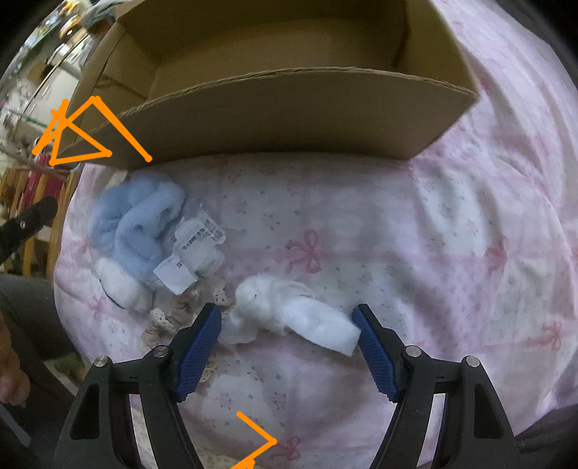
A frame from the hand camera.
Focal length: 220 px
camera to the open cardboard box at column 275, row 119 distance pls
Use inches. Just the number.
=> 3.7
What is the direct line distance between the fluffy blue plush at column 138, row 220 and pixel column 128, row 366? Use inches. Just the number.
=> 3.4
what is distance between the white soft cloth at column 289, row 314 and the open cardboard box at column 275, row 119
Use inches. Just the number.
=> 3.7
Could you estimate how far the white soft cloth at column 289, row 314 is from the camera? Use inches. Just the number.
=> 4.1
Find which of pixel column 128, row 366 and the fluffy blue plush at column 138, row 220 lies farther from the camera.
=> fluffy blue plush at column 138, row 220
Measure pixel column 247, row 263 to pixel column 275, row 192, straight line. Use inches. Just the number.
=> 1.8
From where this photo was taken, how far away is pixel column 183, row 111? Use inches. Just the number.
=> 3.2
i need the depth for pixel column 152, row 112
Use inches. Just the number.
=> 3.0
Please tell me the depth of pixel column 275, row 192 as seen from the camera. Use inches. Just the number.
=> 5.2
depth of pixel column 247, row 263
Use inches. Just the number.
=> 5.3
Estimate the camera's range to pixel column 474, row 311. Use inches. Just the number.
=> 3.7
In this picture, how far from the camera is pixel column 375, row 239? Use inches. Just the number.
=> 4.5
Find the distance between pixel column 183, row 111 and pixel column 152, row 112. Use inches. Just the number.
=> 0.7
